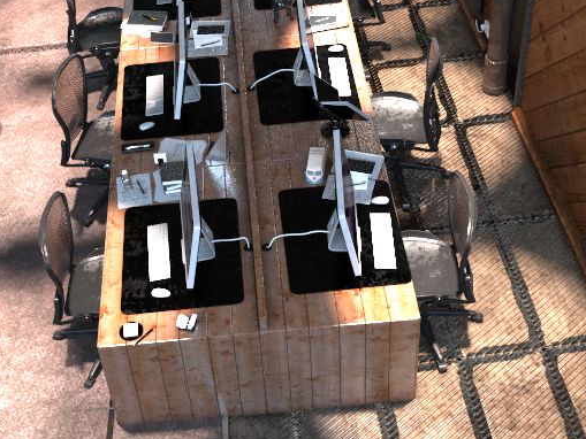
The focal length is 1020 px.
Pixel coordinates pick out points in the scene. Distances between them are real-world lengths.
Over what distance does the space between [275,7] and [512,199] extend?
2.23m

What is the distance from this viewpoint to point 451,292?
6032 mm

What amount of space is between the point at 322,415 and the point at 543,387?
1.31 m

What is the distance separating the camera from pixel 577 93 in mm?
6550

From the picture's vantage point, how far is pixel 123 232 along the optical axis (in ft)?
20.0

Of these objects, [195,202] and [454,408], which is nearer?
[195,202]

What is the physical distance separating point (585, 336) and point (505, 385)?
642 mm

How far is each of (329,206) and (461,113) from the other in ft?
7.16

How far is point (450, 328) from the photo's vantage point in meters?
6.46

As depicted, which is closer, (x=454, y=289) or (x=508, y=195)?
(x=454, y=289)

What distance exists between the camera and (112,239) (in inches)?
239

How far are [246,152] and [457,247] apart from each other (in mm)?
1432

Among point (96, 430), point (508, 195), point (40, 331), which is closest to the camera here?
point (96, 430)

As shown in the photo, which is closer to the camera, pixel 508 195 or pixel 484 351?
pixel 484 351

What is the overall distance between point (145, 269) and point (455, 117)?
3097 mm

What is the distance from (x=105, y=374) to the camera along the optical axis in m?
5.70

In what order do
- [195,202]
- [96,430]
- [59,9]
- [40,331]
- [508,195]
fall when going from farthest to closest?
[59,9] → [508,195] → [40,331] → [96,430] → [195,202]

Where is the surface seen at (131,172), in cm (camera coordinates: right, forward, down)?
(-103, 649, -30)

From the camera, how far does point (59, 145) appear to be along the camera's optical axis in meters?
7.84

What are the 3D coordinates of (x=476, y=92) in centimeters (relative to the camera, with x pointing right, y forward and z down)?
(146, 810, -101)

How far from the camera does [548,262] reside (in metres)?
6.80

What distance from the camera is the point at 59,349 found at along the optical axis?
6447mm

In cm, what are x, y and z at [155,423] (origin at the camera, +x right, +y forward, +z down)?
(-80, 604, 118)
